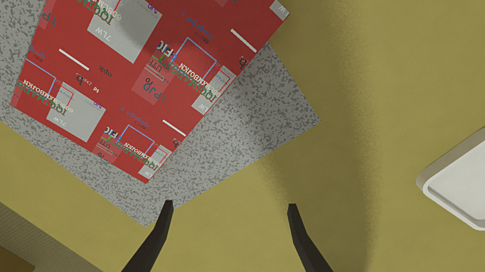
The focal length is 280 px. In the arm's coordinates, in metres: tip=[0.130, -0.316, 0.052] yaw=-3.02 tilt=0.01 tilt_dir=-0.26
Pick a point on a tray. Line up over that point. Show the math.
Tray: at (478, 179)
Where the gripper would land: (233, 111)
Error right in the picture ≈ 0.285 m
Error up in the picture ≈ -0.078 m
Picture right, in the arm's axes = (cos(yaw), sin(yaw)) = (cos(-3.02), sin(-3.02)) = (-0.993, -0.121)
Picture up, in the arm's axes = (-sin(yaw), cos(yaw)) = (0.121, -0.993)
Move = error right · picture right + error up · picture up = 0.285 · (-0.993, -0.121) + (-0.078) · (0.121, -0.993) = (-0.292, 0.043) m
Goal = tip + move = (0.130, -0.316) + (-0.292, 0.043) = (-0.162, -0.273) m
Length of the move = √((-0.292)² + 0.043²) = 0.295 m
Lined up already (within 0.02 m)? 0.295 ≥ 0.02, so no
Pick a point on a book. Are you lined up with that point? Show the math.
Book: at (139, 66)
Where the gripper would land: (233, 111)
Error right in the picture ≈ -0.087 m
Error up in the picture ≈ 0.050 m
Picture right, in the arm's axes = (cos(yaw), sin(yaw)) = (cos(-3.02), sin(-3.02)) = (-0.993, -0.121)
Picture up, in the arm's axes = (-sin(yaw), cos(yaw)) = (0.121, -0.993)
Move = error right · picture right + error up · picture up = -0.087 · (-0.993, -0.121) + 0.050 · (0.121, -0.993) = (0.092, -0.039) m
Goal = tip + move = (0.130, -0.316) + (0.092, -0.039) = (0.222, -0.355) m
Length of the move = √(0.092² + (-0.039)²) = 0.100 m
Lined up (within 0.02 m)? 0.100 ≥ 0.02, so no
